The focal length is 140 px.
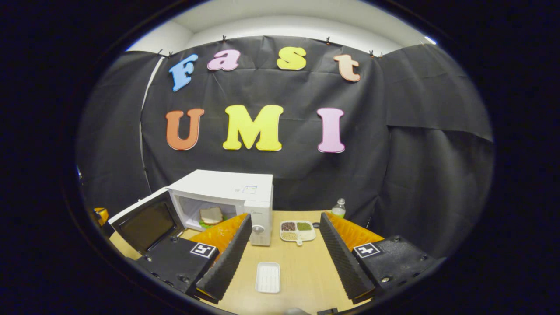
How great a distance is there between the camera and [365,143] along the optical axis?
30.91 inches

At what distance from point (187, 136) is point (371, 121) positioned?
4.043 feet

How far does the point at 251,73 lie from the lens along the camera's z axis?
0.72m

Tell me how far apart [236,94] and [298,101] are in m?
0.39

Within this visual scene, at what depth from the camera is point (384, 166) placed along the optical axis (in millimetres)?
789

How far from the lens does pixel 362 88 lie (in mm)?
712

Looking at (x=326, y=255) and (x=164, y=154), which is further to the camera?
(x=164, y=154)

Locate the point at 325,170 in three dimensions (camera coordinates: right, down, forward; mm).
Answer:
(264, 65, 821)

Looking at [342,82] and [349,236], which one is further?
[342,82]

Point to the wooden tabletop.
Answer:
[302,271]

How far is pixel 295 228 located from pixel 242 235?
21.05 inches

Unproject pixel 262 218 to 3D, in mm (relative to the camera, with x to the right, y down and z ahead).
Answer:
(-60, 197, 392)

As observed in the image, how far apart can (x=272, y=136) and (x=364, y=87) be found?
0.74 metres

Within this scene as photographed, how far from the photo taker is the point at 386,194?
2.479 ft

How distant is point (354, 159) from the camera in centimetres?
80.5

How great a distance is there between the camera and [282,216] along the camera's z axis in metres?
0.67

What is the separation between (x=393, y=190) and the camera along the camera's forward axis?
68.4cm

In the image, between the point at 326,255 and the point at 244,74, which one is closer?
the point at 326,255
